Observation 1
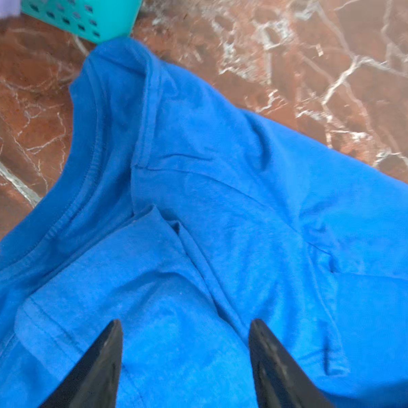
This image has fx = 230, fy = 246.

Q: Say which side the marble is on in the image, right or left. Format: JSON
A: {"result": "right"}
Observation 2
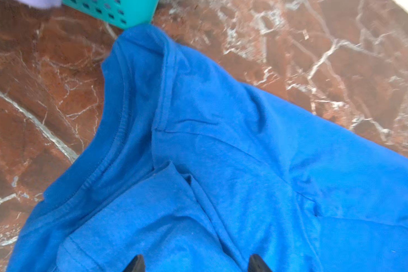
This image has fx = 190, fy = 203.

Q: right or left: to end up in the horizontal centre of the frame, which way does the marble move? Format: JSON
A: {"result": "left"}
